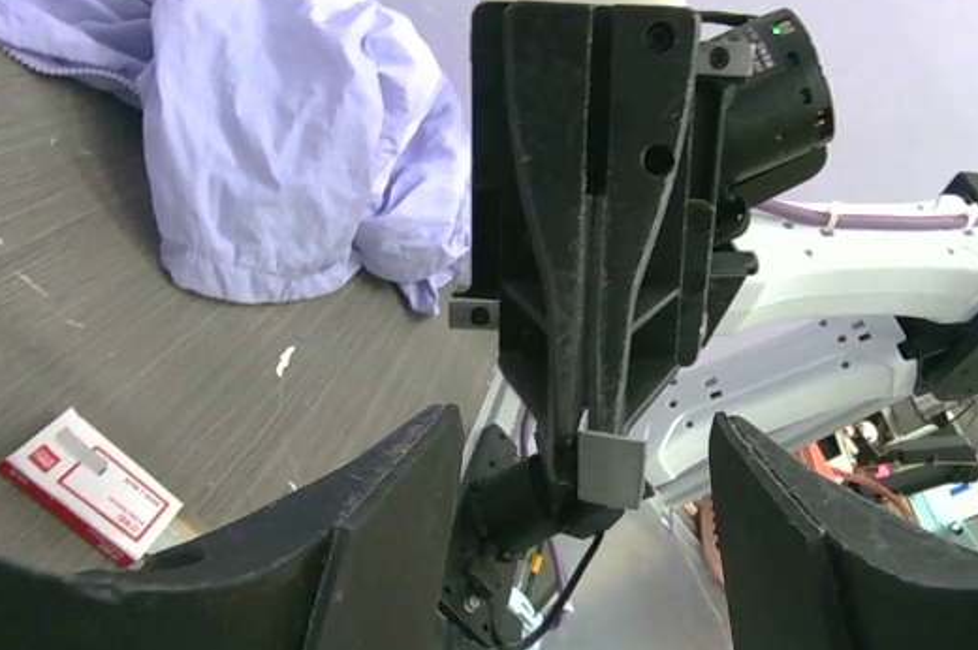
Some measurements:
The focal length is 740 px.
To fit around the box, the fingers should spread 3.8cm.
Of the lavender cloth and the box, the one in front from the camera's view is the box.
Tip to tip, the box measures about 6.8cm.
